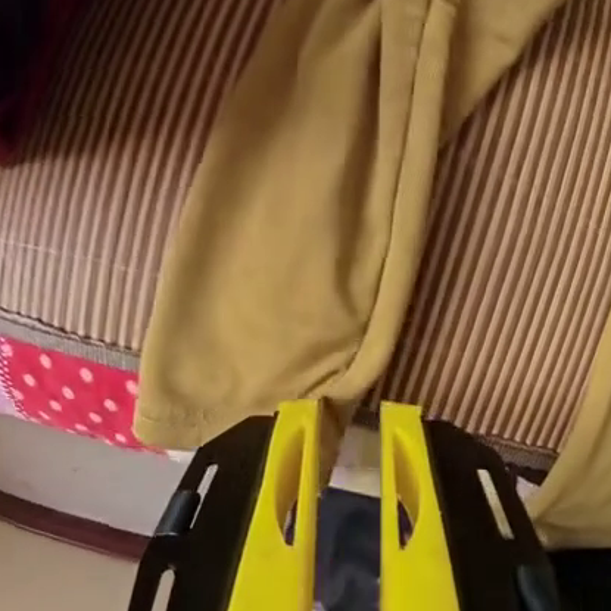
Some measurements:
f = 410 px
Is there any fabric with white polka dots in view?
Yes, there is
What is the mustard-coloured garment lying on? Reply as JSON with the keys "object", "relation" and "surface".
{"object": "mustard-coloured garment", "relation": "on", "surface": "brown striped fabric"}
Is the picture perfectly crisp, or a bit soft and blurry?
A bit soft and blurry
Compare the depth of the brown striped bed cover at 521,252 and the spot at 53,533. Which is farther?
The spot at 53,533.
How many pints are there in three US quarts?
Three US quarts is six pints.
Which one is closer up, the spot at 234,90 or the spot at 170,471?
The spot at 234,90.
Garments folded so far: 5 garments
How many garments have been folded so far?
5 garments
